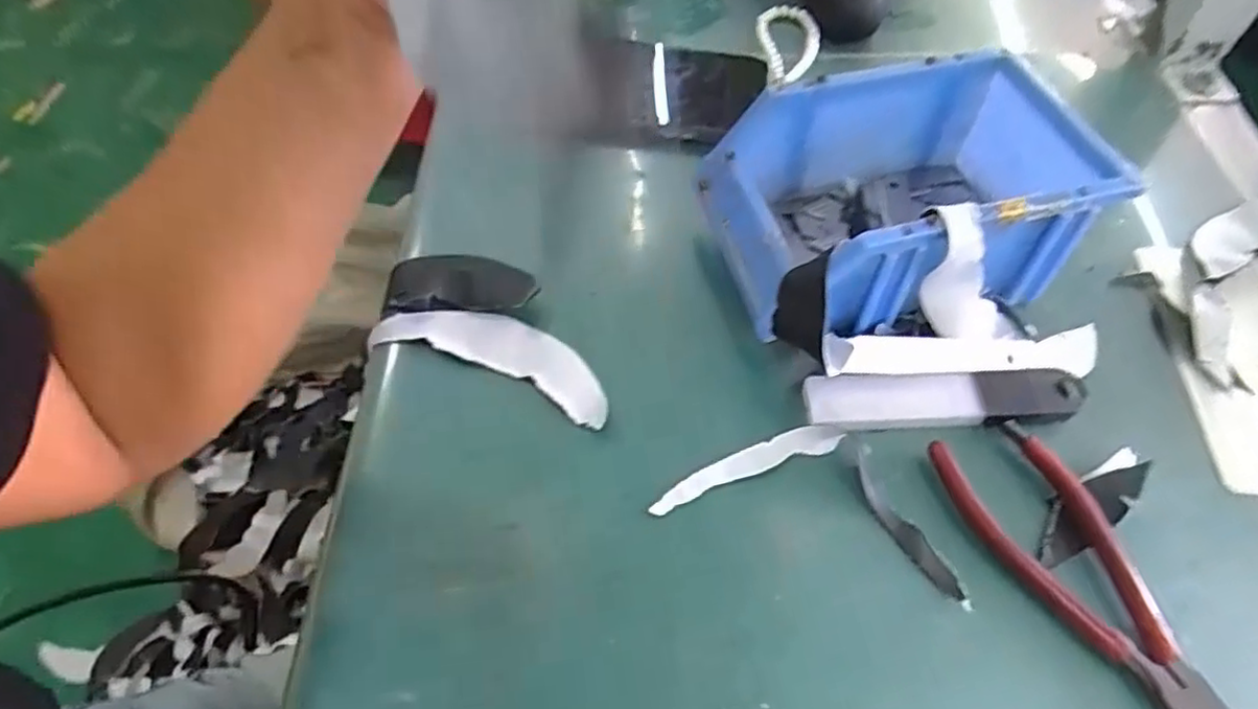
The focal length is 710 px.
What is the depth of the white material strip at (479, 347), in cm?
35.9
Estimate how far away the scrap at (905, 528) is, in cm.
30.6
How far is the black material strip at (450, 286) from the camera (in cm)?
38.2
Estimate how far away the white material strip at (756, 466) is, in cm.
32.2
